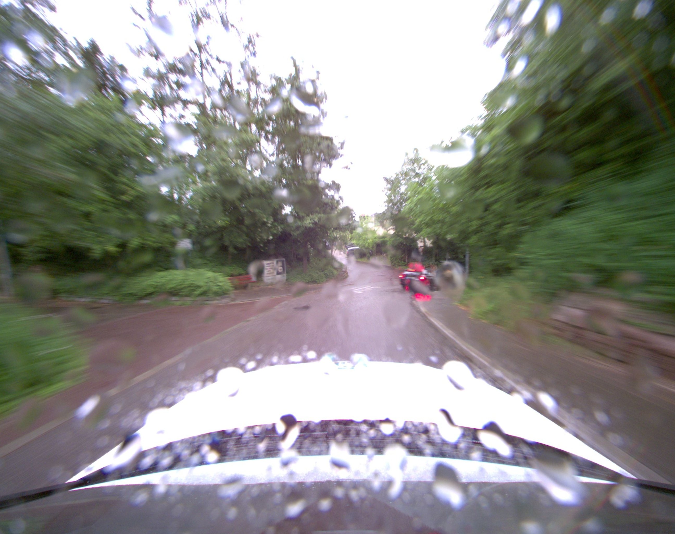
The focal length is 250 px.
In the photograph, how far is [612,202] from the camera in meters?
3.56

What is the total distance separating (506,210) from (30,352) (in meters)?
8.84

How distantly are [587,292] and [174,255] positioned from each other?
16177 millimetres

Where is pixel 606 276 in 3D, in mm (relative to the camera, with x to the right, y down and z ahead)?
(3790, 153, 3619)

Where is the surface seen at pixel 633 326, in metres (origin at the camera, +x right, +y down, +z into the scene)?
(3.75, 0.78, 3.24)

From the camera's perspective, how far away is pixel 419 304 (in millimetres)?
9377

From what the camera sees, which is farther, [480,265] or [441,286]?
[441,286]

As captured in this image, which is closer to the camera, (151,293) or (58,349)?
(58,349)

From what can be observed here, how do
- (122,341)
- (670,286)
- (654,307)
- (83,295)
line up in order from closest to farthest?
(670,286) < (654,307) < (122,341) < (83,295)

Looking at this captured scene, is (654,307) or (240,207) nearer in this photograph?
(654,307)

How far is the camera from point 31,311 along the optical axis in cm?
348

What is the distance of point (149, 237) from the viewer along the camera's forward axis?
431 inches

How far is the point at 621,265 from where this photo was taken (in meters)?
3.28

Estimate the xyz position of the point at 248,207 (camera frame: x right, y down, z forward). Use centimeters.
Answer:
(-497, -300, 1335)

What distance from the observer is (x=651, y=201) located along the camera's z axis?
3145mm

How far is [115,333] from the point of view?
644 cm

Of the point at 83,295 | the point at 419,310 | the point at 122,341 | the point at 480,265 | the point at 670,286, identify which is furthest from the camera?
the point at 83,295

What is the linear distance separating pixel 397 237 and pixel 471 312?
77.3 ft

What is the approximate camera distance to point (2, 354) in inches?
115

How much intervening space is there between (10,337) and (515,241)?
29.3 ft

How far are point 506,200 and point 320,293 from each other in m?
9.43

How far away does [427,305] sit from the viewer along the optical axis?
9.07 m

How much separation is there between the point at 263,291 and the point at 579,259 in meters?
12.9
